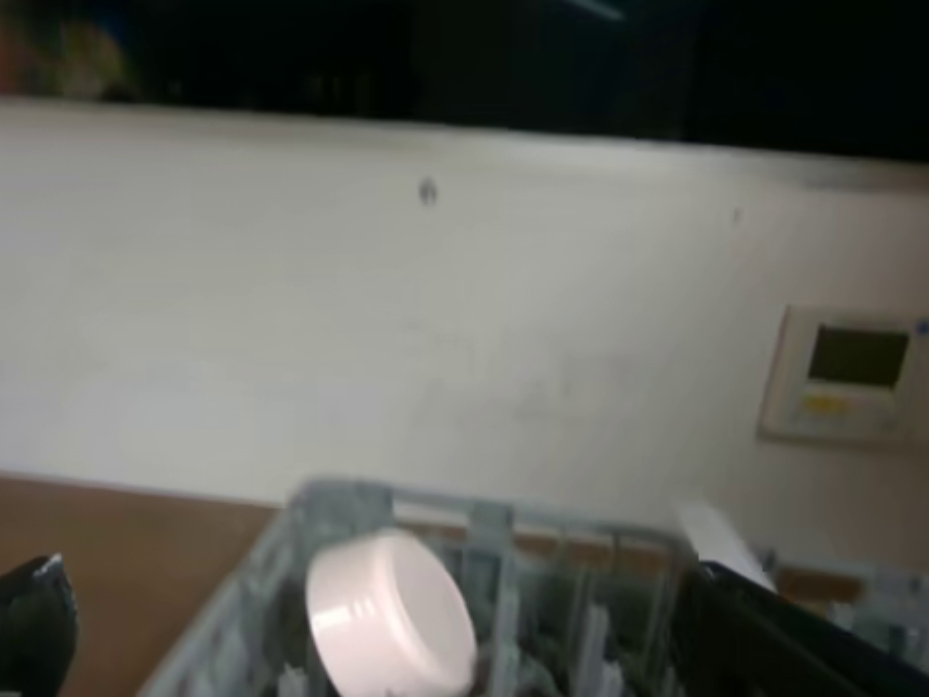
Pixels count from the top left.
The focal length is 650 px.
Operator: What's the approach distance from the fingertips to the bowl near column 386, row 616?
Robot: 17.9 centimeters
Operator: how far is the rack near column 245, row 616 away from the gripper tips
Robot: 32.0 centimeters
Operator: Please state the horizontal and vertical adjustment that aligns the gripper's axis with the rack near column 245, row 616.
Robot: Left by 7.8 centimeters, down by 22.8 centimeters
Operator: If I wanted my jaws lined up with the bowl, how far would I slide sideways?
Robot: Right by 0.5 centimeters
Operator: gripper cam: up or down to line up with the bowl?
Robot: Down
